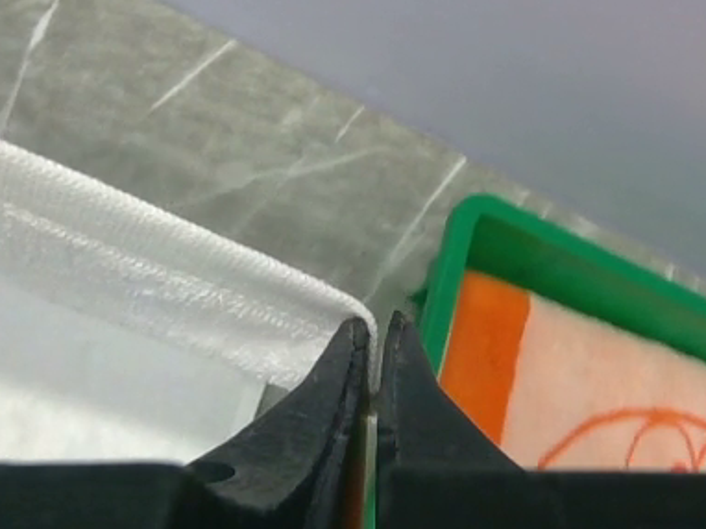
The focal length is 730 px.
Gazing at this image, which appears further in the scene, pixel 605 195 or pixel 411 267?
pixel 605 195

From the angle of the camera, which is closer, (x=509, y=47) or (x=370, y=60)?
(x=509, y=47)

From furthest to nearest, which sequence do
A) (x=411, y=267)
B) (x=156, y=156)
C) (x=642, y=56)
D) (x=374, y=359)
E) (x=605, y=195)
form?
(x=605, y=195) → (x=411, y=267) → (x=156, y=156) → (x=642, y=56) → (x=374, y=359)

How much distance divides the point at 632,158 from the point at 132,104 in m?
0.270

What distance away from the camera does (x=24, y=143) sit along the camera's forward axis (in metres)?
0.355

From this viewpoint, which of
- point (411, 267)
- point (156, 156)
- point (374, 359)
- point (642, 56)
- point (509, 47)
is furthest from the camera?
point (411, 267)

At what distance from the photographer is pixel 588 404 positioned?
385 millimetres

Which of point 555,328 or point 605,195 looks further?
point 605,195

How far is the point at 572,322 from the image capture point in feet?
1.303

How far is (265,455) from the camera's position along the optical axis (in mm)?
82

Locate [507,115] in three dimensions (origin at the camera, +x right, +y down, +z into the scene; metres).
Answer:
(0.086, -0.082, 0.396)

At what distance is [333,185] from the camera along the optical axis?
0.403 m

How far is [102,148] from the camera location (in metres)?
0.366

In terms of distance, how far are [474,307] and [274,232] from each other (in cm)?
11.1

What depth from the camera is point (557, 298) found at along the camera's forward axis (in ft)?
1.333

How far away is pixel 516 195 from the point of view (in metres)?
0.445

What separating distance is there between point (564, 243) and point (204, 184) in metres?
0.189

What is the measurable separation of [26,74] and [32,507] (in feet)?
1.233

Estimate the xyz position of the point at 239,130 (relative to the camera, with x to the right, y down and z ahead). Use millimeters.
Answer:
(-61, -72, 394)

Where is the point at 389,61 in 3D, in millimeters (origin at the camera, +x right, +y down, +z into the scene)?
(20, -109, 388)

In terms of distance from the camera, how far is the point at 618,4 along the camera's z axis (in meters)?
0.306

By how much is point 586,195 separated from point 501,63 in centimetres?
11.8

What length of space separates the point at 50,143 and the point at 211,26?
111mm
